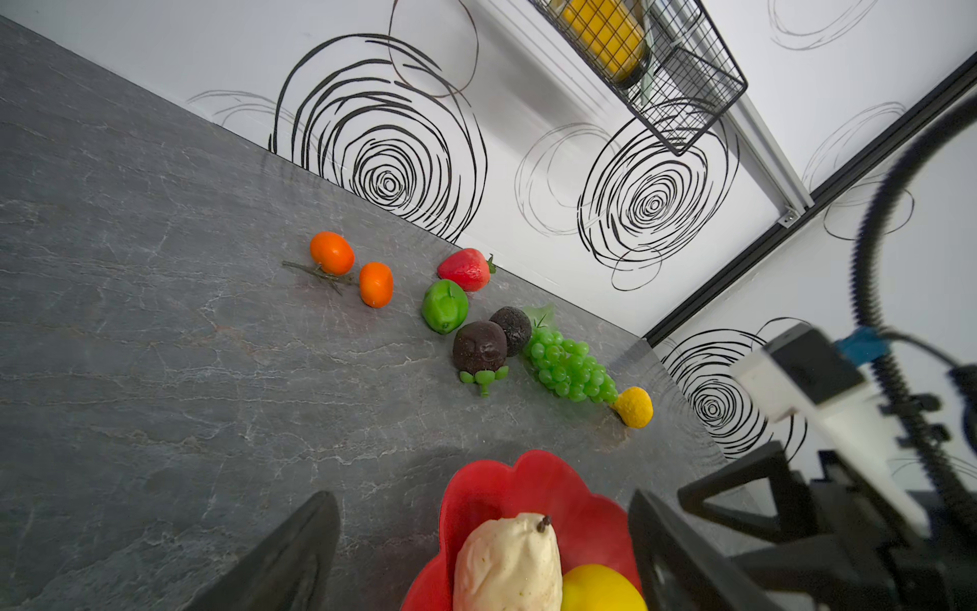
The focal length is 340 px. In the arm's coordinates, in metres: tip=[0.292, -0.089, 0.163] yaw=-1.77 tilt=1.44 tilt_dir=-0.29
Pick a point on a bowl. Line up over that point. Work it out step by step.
Bowl: pixel (528, 476)
Where the gripper would land: below the image
Offset right in the image ≈ 0.126 m
Offset up in the image ≈ 0.106 m
Image right, in the arm's axes = (cos(yaw), sin(yaw)) = (cos(-1.77), sin(-1.77)) = (-0.198, -0.980)
Image up, in the arm's axes = (-sin(yaw), cos(yaw)) = (0.980, -0.198)
Move = offset right × image right + offset up × image up = 0.126 × (-0.198, -0.980) + 0.106 × (0.980, -0.198) = (0.079, -0.144) m
Target = tip + move = (0.292, -0.089) + (0.079, -0.144) = (0.371, -0.233) m
Length of the move = √(0.079² + (-0.144)²) = 0.164 m
Lined up before moving (within 0.02 m)? 0.164 ≥ 0.02, so no
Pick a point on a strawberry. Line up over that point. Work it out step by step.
Strawberry: pixel (464, 270)
Where the gripper would land: below the image
Offset right in the image ≈ 0.057 m
Offset up in the image ≈ 0.366 m
Image right, in the arm's axes = (cos(yaw), sin(yaw)) = (cos(-1.77), sin(-1.77)) = (-0.198, -0.980)
Image up, in the arm's axes = (-sin(yaw), cos(yaw)) = (0.980, -0.198)
Move = offset right × image right + offset up × image up = 0.057 × (-0.198, -0.980) + 0.366 × (0.980, -0.198) = (0.347, -0.128) m
Target = tip + move = (0.292, -0.089) + (0.347, -0.128) = (0.639, -0.217) m
Length of the move = √(0.347² + (-0.128)²) = 0.370 m
Lined up before moving (within 0.02 m)? 0.370 ≥ 0.02, so no
